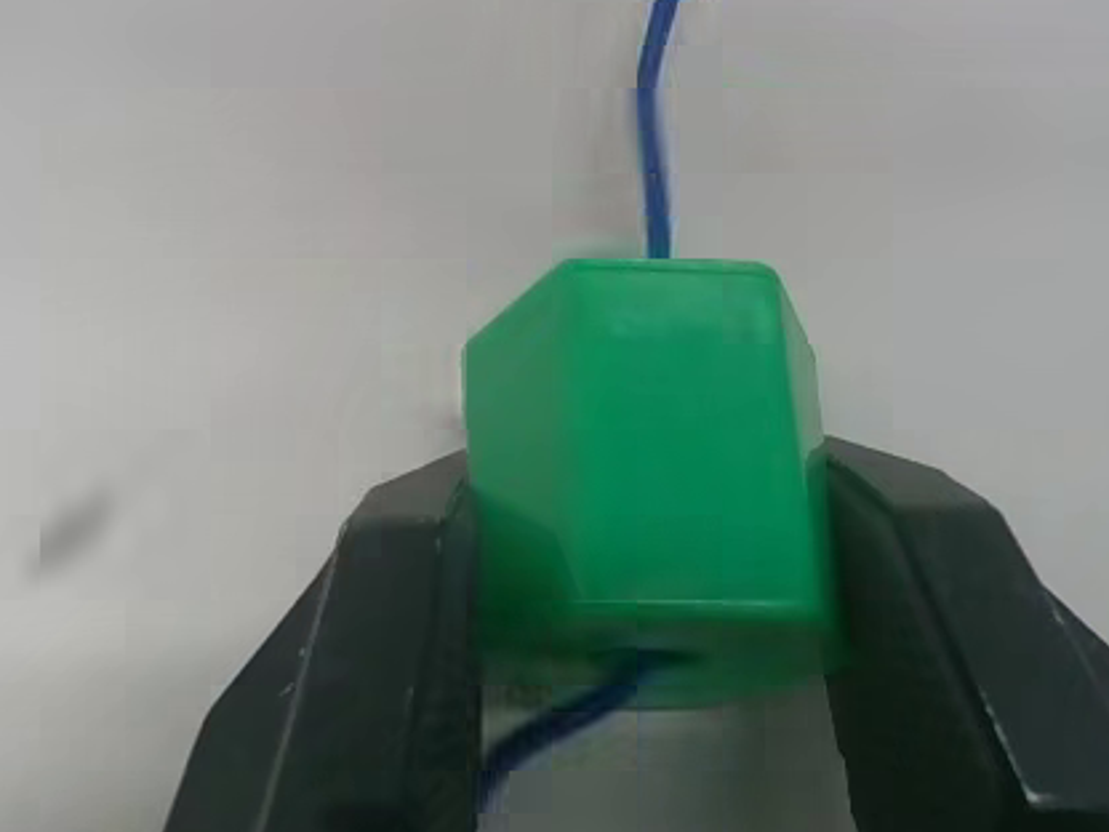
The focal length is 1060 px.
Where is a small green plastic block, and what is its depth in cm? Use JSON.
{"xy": [638, 393], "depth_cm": 8.3}
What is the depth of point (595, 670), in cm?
8.6
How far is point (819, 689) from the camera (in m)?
0.093
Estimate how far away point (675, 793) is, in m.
0.089
